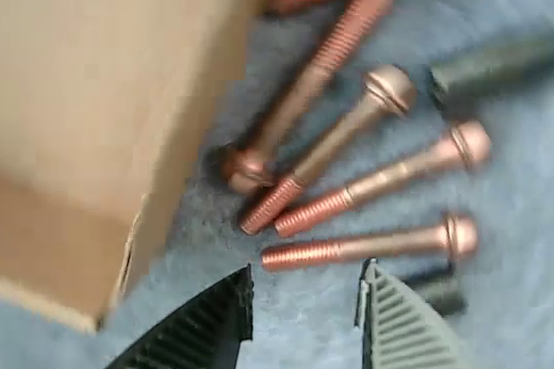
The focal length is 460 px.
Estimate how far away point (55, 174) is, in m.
0.170
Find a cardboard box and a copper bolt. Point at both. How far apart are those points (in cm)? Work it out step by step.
Cardboard box: at (94, 72), depth ≈ 15.4 cm
Copper bolt: at (465, 148), depth ≈ 13.6 cm
Offset in the image plane ≈ 12.0 cm
Depth offset = 15.4 - 13.6 = 1.8 cm
Total distance = √(offset in the image plane² + depth offset²) = √(12.0² + 1.8²) = 12.1 cm
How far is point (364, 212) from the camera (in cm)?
16.4
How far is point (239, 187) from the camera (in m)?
0.149
